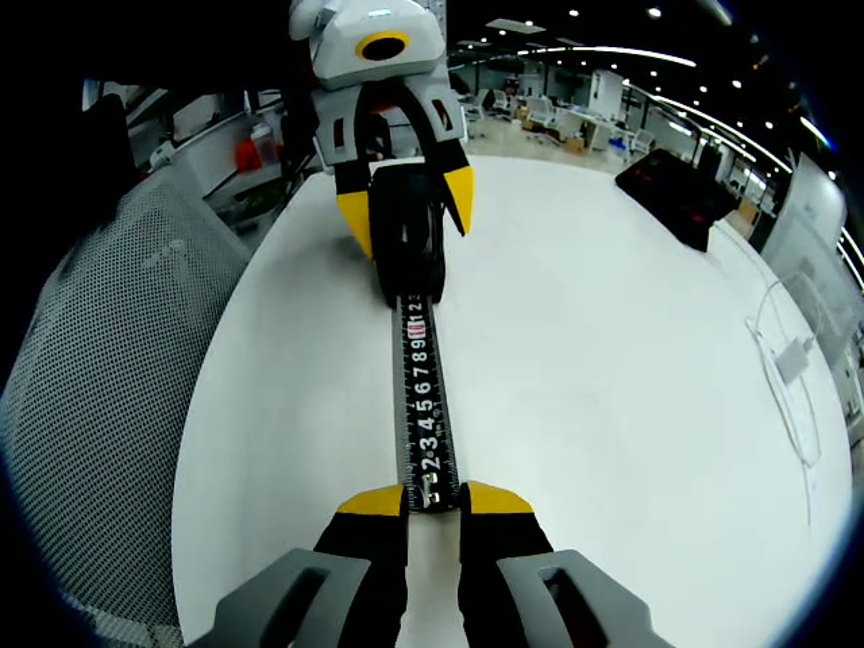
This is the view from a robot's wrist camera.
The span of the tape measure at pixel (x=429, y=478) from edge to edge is 2.6 centimetres.
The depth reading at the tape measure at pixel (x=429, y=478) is 11.7 centimetres.
